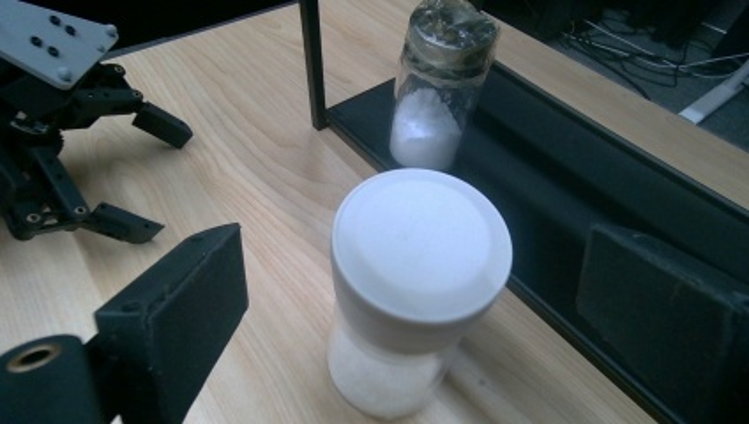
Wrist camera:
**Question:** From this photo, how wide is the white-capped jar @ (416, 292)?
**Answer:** 6 cm

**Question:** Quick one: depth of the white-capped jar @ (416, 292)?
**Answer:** 13 cm

